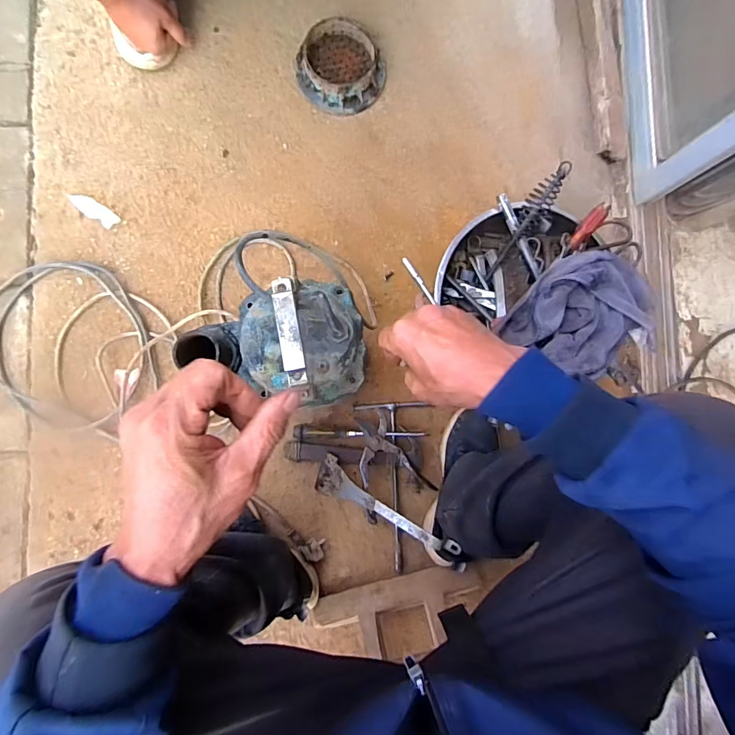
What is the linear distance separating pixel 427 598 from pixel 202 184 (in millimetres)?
905

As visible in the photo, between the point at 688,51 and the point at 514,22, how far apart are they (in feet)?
1.222

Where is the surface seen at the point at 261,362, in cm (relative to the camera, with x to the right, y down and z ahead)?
(-11.4, -0.6, 47.3)

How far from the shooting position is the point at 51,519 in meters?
0.853

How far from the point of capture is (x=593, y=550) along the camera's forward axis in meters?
0.420

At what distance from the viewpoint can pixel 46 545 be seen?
2.776ft

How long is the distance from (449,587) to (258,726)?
1.643 ft

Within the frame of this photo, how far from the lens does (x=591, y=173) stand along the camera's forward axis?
1.011 metres

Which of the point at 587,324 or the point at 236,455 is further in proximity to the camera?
the point at 587,324

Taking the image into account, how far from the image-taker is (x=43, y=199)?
874mm

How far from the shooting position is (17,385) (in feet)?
2.825

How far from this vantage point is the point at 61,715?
0.804 ft

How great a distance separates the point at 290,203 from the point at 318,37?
0.335 m

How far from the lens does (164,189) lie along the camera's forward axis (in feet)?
2.869

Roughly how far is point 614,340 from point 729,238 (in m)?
0.712

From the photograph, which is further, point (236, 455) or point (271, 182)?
point (271, 182)

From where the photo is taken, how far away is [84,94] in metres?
0.873

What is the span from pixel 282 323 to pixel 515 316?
421mm

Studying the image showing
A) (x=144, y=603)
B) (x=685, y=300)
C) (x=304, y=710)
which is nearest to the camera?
(x=144, y=603)

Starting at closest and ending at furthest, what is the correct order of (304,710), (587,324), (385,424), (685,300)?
(304,710) → (587,324) → (385,424) → (685,300)

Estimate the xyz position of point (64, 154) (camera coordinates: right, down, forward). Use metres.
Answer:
(-0.608, -0.427, 0.873)

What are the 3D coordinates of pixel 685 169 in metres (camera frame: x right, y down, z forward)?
(0.636, -0.398, 0.895)

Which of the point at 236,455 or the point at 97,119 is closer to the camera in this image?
the point at 236,455
